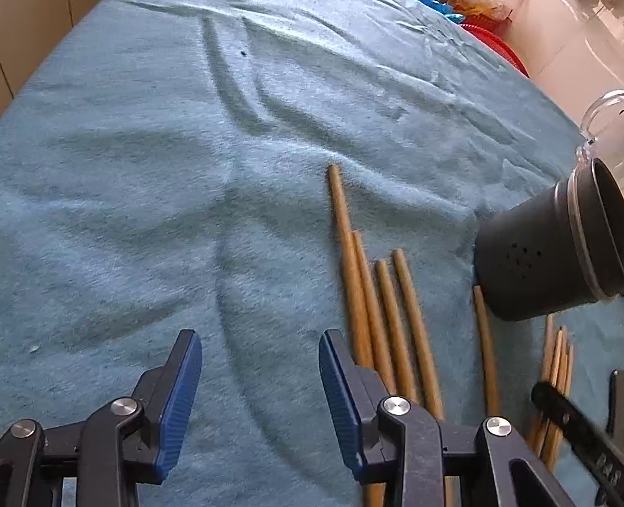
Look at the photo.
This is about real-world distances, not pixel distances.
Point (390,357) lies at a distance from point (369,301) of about 3.2 cm.
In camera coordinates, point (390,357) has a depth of 17.2 cm.
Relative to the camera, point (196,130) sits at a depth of 16.9 cm.
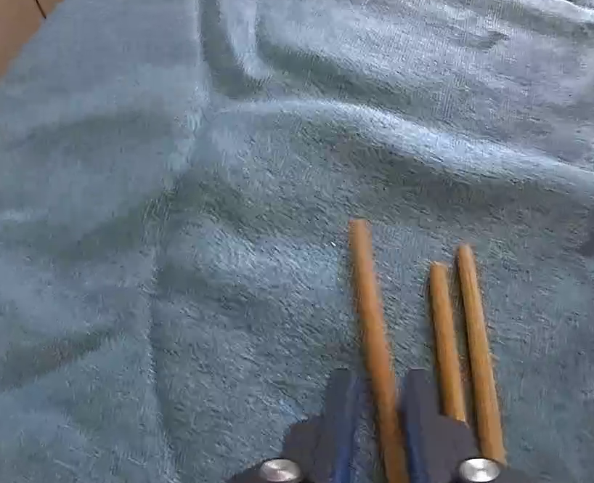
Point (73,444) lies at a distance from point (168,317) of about 5.5 cm.
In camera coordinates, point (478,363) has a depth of 12.1 cm.
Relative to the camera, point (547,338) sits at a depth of 12.6 cm.
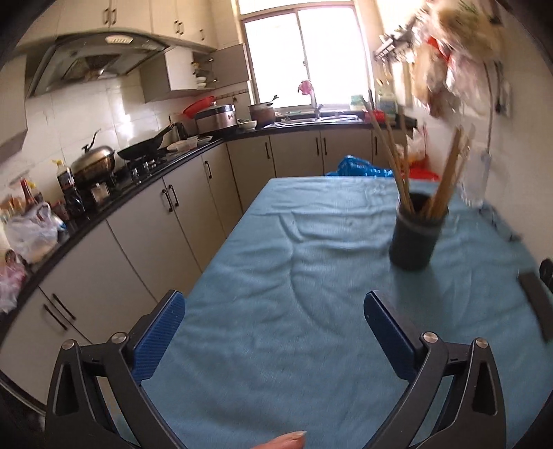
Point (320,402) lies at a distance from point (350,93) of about 215.4 cm.
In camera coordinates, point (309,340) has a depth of 22.2 cm.
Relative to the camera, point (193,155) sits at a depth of 116.6 cm.
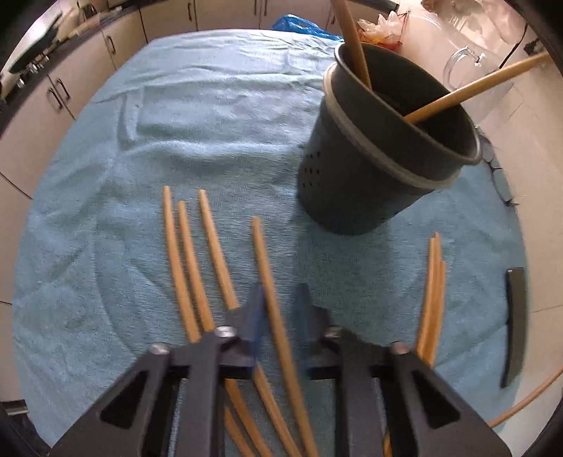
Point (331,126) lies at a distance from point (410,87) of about 6.6 cm.
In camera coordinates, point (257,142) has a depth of 16.5 cm.
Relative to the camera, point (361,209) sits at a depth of 11.0 cm.
